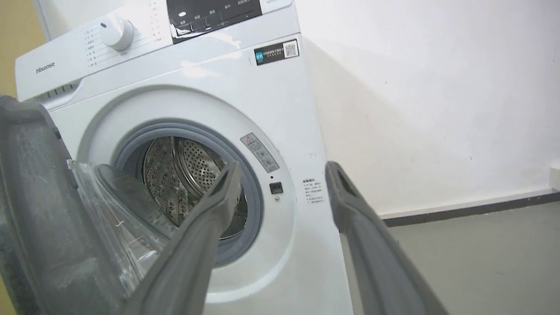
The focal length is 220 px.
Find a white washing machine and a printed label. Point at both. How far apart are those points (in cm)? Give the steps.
White washing machine: pixel (180, 70), depth ≈ 35.9 cm
Printed label: pixel (250, 139), depth ≈ 38.5 cm
Offset across the image ≈ 16.2 cm
Depth offset = 38.5 - 35.9 = 2.6 cm
Total distance = √(offset across the image² + depth offset²) = √(16.2² + 2.6²) = 16.4 cm
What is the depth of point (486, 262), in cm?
65.3
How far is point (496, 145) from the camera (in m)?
0.781
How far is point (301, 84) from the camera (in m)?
0.331
